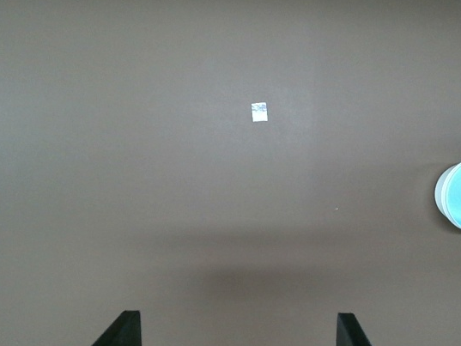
- the small white tag fingertip range (inches): 17.1
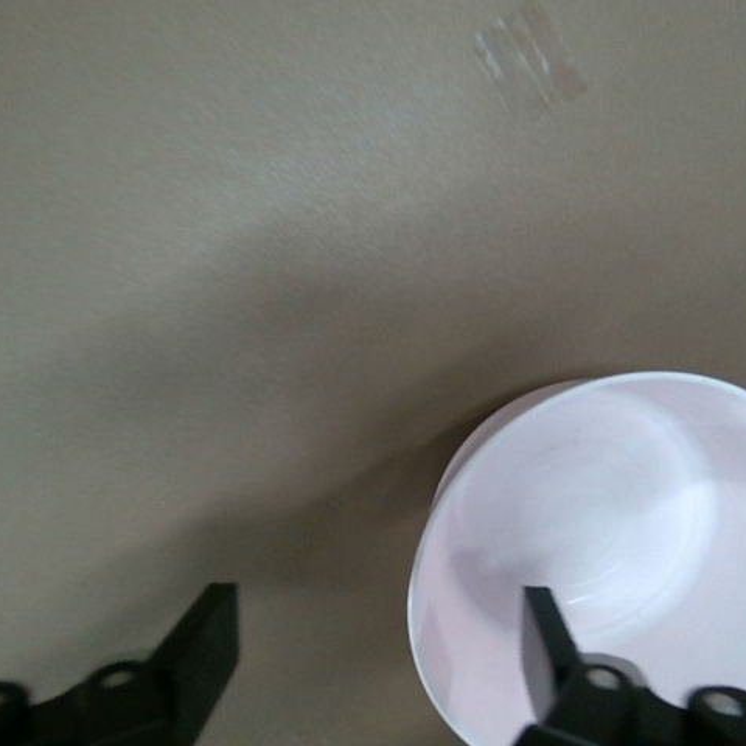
- the white bowl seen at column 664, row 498 fingertip range (inches): 4.0
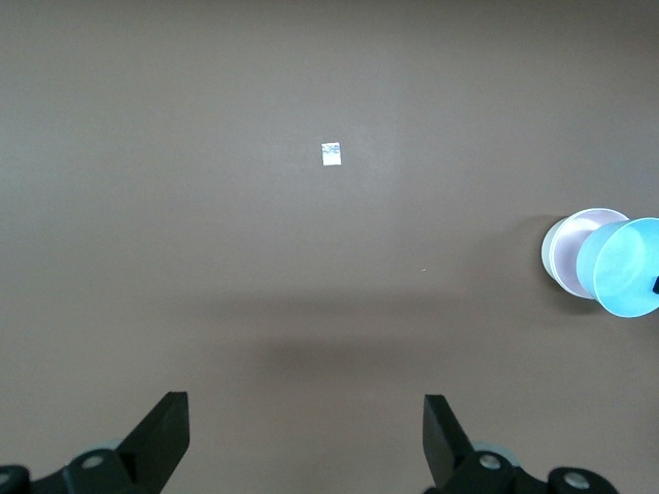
- the small white tag fingertip range (inches): 17.1
